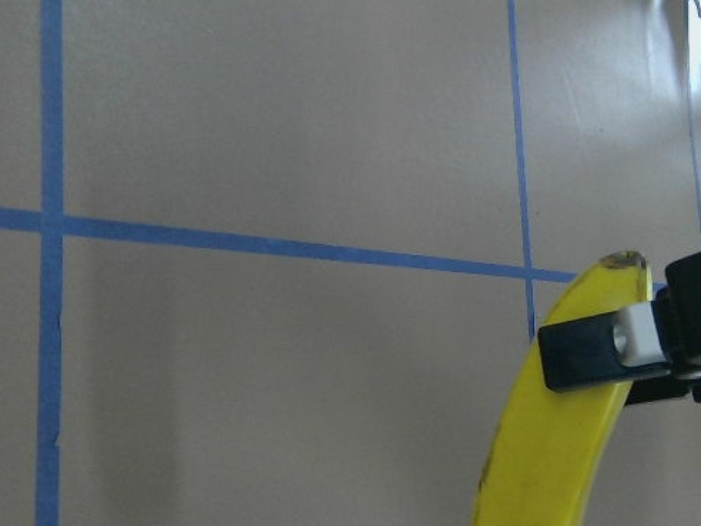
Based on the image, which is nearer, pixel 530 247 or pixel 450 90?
pixel 450 90

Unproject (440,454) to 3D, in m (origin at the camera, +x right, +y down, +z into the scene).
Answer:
(0.066, 0.140, 0.478)

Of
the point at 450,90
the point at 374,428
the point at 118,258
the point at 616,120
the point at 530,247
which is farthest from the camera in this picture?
the point at 616,120

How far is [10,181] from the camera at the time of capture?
0.314 metres

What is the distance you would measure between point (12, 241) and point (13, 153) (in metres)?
0.042

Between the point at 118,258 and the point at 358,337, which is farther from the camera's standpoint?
the point at 358,337

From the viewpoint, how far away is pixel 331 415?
416 millimetres

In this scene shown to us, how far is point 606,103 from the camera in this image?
0.725 m

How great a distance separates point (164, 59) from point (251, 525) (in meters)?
0.265

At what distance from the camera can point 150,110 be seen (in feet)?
1.202

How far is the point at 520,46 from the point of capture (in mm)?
625

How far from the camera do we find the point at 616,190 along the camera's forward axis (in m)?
0.715

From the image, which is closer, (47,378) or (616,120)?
(47,378)

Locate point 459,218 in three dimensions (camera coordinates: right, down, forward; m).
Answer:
(0.087, -0.035, 0.530)

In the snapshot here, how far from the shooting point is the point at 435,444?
47.5 centimetres

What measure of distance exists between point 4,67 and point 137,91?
6.5 centimetres

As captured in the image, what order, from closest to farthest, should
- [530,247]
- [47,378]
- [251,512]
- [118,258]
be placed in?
[47,378] < [118,258] < [251,512] < [530,247]

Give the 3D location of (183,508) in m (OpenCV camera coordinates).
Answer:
(-0.088, 0.129, 0.344)

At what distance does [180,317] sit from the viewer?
1.179ft

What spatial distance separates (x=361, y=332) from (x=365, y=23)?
0.225 m

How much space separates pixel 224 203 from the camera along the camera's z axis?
388 millimetres

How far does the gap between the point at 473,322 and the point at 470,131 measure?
0.526ft

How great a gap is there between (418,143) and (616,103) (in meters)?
0.349
